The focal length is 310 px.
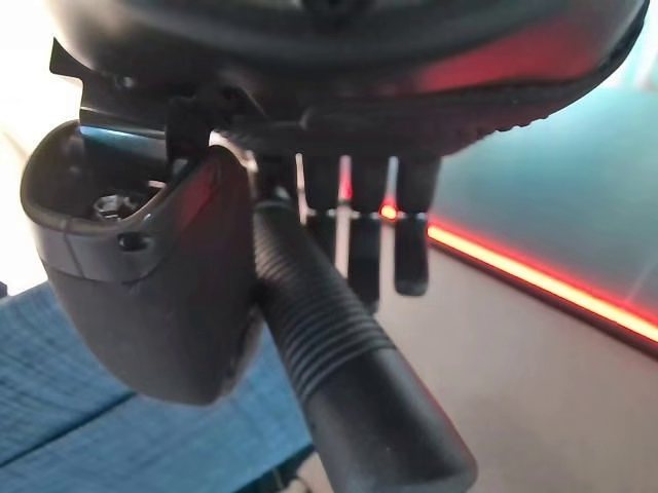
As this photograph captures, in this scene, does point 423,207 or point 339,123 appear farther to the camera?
point 423,207

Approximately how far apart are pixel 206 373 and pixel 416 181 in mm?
90

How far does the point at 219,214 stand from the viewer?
66 mm

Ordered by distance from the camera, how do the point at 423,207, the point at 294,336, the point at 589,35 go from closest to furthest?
the point at 589,35 < the point at 294,336 < the point at 423,207

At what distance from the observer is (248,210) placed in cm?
7.5

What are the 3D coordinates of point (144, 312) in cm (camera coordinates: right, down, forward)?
(-3.8, 1.2, 6.5)

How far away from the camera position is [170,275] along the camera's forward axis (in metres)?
0.061

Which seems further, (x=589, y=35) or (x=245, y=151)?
(x=245, y=151)

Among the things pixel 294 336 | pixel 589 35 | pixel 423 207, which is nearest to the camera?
pixel 589 35

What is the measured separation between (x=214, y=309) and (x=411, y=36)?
2.61 inches

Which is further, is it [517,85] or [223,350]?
[223,350]

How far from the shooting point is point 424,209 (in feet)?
0.402

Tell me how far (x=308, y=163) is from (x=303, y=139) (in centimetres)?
3.4

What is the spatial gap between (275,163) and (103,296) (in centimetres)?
6.4

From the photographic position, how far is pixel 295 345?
2.86 inches

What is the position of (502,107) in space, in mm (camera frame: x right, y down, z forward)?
(33, -28, 58)

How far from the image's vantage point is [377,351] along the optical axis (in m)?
0.068

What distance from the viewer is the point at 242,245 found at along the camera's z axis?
0.249 ft

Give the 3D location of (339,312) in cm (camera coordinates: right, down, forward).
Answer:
(0.3, 1.4, 7.5)

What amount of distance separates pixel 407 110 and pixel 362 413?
2.33 inches

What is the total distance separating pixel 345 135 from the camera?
0.069 m

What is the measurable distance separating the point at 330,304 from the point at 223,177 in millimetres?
38

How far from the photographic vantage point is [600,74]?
56mm
